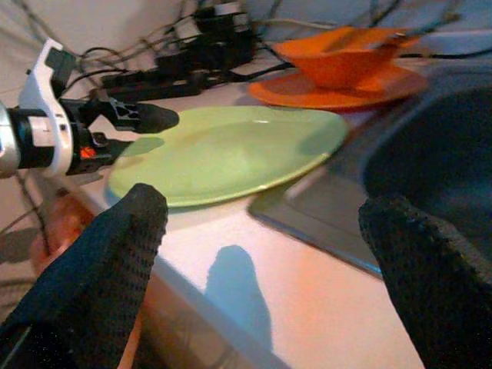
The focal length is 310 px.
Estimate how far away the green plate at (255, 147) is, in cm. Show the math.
True size ≈ 22.4 cm
Edge pixels: (112, 170), (345, 134)
Apparent size = √((345 − 112)² + (170 − 134)²) = 236 px
Distance from the camera = focal length × true size ÷ apparent size = 310 × 22.4 ÷ 236 = 29.4 cm
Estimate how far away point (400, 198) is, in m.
0.087
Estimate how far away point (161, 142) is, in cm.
35.3
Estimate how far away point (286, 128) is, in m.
0.329
